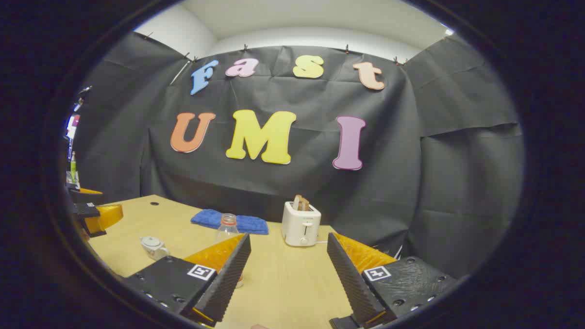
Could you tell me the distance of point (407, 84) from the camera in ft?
2.238

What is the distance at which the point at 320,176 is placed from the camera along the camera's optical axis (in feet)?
2.470

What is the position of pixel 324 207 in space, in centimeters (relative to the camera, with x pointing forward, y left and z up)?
(76.8, -16.6, -25.4)

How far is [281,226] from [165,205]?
70.2 cm

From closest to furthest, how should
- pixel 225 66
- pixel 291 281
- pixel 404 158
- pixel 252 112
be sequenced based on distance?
pixel 291 281
pixel 404 158
pixel 252 112
pixel 225 66

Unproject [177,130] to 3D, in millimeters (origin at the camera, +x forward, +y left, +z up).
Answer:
(866, 813, 281)

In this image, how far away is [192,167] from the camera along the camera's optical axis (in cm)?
81.5

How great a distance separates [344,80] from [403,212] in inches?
36.18

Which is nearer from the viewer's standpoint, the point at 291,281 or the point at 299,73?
the point at 291,281

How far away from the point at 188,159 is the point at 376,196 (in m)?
1.101

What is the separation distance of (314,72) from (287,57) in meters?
0.266

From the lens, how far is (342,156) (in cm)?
72.8

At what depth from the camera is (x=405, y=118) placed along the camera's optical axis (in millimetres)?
669

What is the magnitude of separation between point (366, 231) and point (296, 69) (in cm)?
117.6

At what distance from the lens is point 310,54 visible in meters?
0.872

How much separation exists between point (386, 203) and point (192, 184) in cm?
109.4

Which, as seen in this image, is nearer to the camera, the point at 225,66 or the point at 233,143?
the point at 233,143

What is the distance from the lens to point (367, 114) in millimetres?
727

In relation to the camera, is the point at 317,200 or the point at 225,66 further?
the point at 225,66

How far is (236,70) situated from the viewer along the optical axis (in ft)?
2.978

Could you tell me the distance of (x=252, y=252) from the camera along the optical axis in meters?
0.444

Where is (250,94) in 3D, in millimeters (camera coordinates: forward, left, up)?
(848, 258, 490)

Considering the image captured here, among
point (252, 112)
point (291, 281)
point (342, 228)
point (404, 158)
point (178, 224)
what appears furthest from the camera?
point (252, 112)
